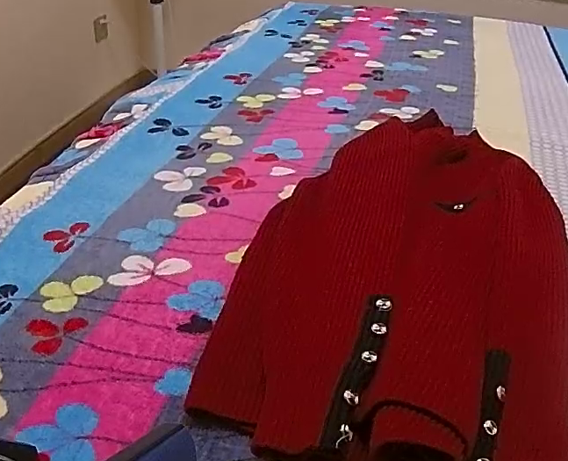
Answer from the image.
- is the spot at (x=311, y=250) closer than 100 centimetres to the camera
= yes
- Am I right that the spot at (x=495, y=334) is closer to the camera than the spot at (x=115, y=268), or not?
= yes
- From where the camera stands, is the spot at (x=453, y=109) or the spot at (x=351, y=9) closer?
= spot at (x=453, y=109)
- Is the spot at (x=554, y=35) or the spot at (x=153, y=304) the nearer one?
= spot at (x=153, y=304)
- Estimate the distance that separates the spot at (x=153, y=304) and the spot at (x=115, y=268). Report lengths in centimetres. Round it. Digits only.
= 8
